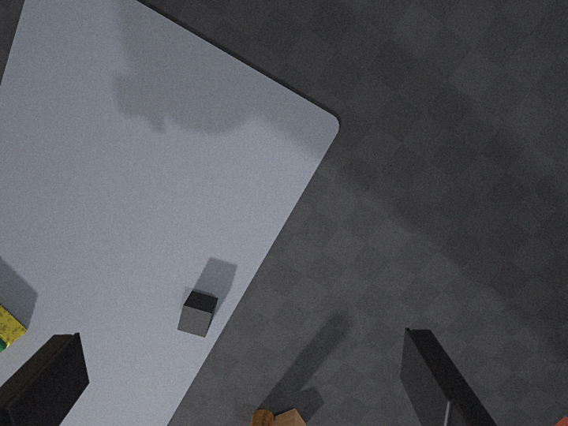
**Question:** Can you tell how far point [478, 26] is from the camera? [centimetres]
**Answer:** I'd estimate 24.2 cm.

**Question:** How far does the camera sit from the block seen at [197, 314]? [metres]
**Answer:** Roughly 0.285 m from the viewpoint.

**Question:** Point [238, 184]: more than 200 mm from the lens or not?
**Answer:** yes

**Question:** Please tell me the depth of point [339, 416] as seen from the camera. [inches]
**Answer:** Roughly 13.4 in.

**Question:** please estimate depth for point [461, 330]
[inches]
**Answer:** About 12.2 in from the camera.

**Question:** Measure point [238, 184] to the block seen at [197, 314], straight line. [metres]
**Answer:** Around 0.114 m, point to point.

